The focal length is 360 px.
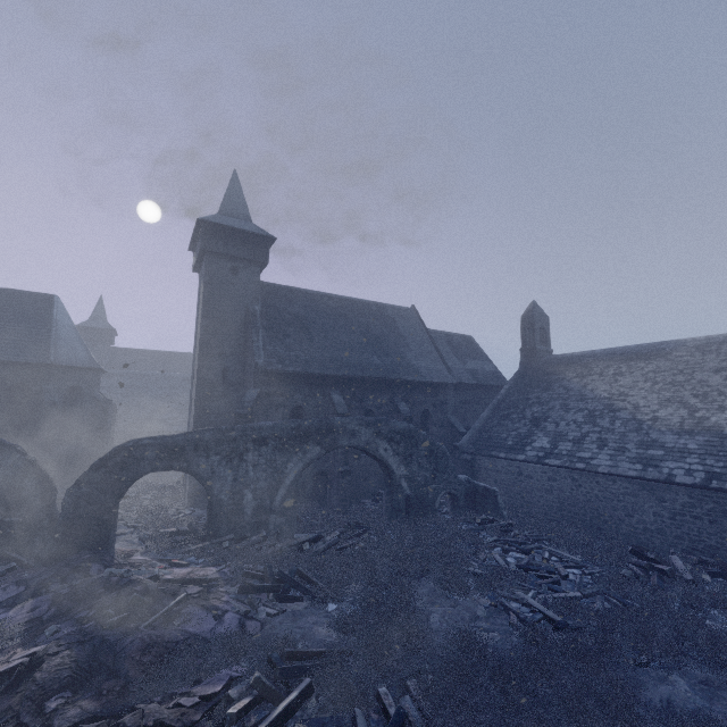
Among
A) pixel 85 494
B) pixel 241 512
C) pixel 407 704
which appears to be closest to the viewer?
pixel 407 704

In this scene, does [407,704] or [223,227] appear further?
[223,227]

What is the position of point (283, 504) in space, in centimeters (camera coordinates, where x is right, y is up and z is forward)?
(-317, -560, 1440)

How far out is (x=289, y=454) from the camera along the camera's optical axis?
1470cm

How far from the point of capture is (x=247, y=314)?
2095 cm

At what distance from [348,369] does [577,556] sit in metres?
13.4

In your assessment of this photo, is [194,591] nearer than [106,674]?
No

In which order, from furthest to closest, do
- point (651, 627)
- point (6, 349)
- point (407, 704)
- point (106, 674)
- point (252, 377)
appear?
point (6, 349)
point (252, 377)
point (651, 627)
point (106, 674)
point (407, 704)

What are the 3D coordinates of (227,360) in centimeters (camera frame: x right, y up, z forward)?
(-751, 16, 2011)

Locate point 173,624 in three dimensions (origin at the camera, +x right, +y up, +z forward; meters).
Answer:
(-4.29, -5.88, 8.20)

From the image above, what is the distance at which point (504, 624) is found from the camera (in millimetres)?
8930

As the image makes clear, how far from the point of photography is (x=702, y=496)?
12.6m

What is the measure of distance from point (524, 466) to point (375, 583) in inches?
449

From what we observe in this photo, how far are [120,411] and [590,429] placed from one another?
3906cm

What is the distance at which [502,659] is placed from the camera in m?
7.11

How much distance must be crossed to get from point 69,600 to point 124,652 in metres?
2.99

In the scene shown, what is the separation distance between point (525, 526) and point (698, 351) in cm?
1200

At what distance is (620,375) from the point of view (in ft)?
63.1

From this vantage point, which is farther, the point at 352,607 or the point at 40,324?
the point at 40,324

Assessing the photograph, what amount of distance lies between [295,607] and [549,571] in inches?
317

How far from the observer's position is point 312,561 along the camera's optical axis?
38.6 ft

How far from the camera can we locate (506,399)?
23.9 meters

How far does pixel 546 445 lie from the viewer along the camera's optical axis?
60.3ft
